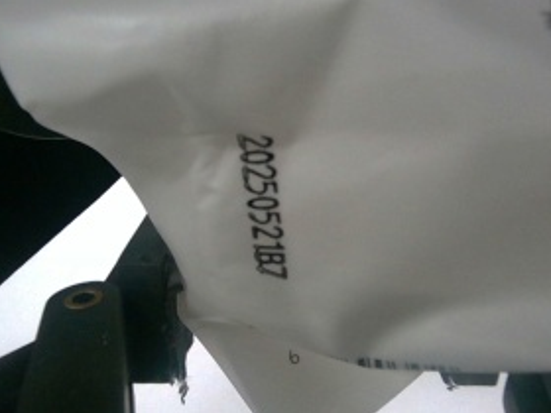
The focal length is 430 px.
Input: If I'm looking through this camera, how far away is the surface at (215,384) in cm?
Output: The scene depth at the surface at (215,384) is 23.0 centimetres.
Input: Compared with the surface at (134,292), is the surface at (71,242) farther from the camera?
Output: yes
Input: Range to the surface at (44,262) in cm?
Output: The distance between the lens and the surface at (44,262) is 40.8 centimetres.
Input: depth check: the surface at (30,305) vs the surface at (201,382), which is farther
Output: Of the surface at (30,305) and the surface at (201,382), the one with the larger depth is the surface at (30,305).
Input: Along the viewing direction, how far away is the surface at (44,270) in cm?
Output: From the viewpoint of this photo, the surface at (44,270) is 39.4 centimetres away.
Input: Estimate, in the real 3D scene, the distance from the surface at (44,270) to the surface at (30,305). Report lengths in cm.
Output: The distance from the surface at (44,270) to the surface at (30,305) is 5.3 centimetres.
